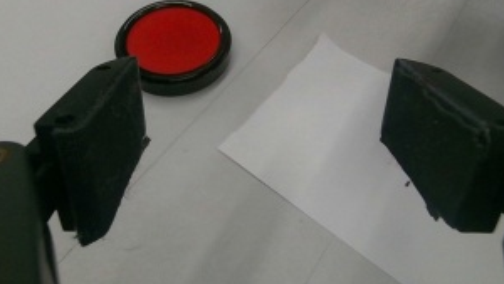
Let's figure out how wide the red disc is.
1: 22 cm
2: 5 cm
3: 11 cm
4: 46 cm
2: 5 cm
